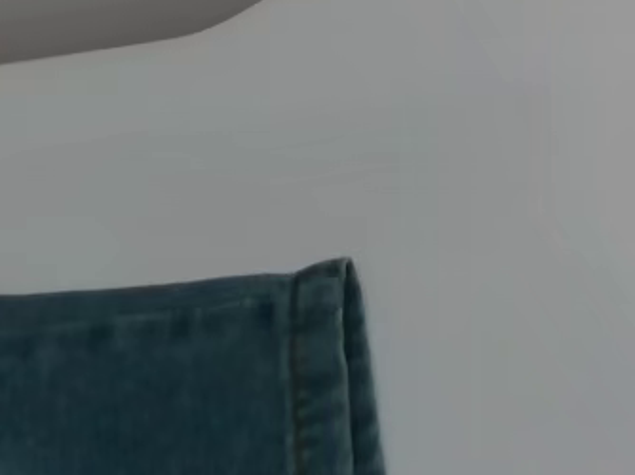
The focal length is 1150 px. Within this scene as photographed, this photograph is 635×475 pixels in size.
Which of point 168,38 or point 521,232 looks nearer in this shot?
point 521,232

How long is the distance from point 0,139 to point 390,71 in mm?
151

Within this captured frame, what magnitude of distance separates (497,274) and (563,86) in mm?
78

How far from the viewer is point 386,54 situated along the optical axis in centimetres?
41.4

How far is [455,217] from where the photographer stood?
1.175 feet

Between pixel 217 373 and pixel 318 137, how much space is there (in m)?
0.10

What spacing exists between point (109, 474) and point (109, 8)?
217 millimetres

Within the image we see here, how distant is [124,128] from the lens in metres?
0.43

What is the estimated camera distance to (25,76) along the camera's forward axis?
46.3 centimetres

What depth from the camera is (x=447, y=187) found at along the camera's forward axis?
0.37 metres

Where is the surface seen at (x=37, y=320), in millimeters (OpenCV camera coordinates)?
(-92, 27, 373)

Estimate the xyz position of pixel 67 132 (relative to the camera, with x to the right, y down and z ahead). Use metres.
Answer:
(-0.094, -0.040, 0.434)

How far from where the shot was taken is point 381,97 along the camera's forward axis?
401mm

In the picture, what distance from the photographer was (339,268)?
0.35 meters

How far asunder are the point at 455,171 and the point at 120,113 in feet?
0.44

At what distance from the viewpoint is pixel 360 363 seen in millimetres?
332

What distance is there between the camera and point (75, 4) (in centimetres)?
47.1

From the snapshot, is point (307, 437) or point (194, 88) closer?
point (307, 437)

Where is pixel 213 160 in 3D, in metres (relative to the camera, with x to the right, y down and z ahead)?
(-0.036, -0.027, 0.403)

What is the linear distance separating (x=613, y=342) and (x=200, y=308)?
4.90 inches
